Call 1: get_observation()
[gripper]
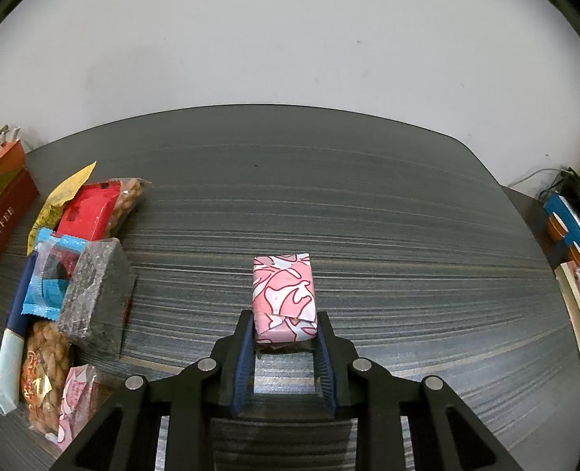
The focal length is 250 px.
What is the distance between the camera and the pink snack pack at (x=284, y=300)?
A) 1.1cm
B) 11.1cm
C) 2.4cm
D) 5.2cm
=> B
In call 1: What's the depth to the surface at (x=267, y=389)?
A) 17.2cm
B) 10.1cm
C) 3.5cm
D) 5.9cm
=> B
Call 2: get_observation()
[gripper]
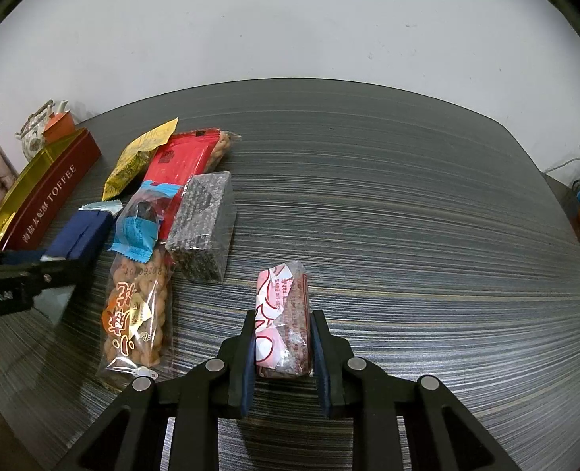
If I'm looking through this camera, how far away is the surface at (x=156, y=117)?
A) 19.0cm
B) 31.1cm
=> B
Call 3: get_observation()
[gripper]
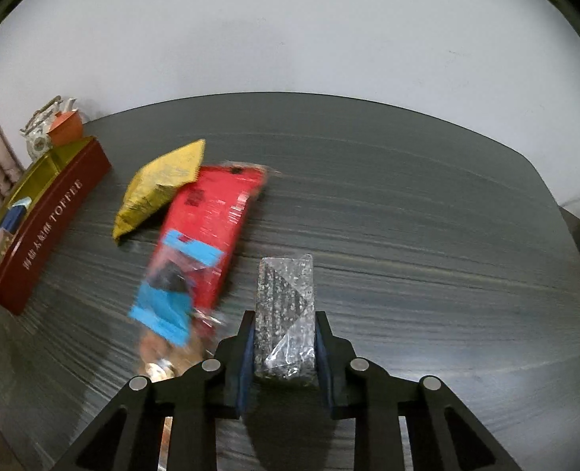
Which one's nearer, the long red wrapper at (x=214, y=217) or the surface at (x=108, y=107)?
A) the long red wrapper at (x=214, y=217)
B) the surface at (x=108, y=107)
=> A
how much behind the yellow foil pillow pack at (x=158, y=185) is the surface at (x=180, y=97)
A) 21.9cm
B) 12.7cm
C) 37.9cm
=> A
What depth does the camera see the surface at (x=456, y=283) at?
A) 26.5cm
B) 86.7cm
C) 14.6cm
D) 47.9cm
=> C
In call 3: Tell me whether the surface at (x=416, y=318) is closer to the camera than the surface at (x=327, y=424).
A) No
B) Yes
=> A
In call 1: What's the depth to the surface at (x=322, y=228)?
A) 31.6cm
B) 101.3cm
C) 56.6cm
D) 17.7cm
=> D
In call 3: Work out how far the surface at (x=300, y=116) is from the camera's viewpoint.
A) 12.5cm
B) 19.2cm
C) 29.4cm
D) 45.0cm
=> C
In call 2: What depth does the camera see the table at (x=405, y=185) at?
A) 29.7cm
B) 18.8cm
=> B
